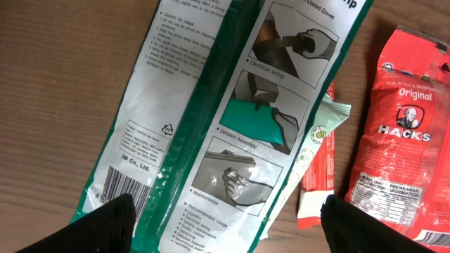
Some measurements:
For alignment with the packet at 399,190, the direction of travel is right.
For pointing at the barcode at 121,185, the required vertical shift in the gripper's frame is down.
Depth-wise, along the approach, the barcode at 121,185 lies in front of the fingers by 5.9 centimetres.
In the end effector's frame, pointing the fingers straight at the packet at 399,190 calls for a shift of 12.7 centimetres right and 4.3 centimetres down.
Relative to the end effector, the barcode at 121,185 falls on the left.
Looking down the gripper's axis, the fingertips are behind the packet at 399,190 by 5.7 centimetres.
